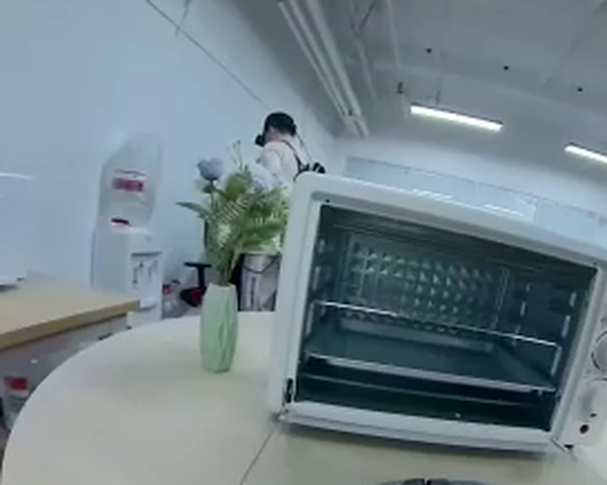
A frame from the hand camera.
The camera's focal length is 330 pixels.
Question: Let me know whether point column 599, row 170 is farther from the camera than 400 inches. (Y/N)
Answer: N

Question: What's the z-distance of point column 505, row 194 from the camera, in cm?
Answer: about 524.7 centimetres

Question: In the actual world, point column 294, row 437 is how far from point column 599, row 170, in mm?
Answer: about 7122 millimetres

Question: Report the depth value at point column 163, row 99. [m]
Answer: about 2.500 metres

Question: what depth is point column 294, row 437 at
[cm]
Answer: about 34.9 centimetres

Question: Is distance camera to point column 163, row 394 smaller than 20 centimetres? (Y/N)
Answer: N

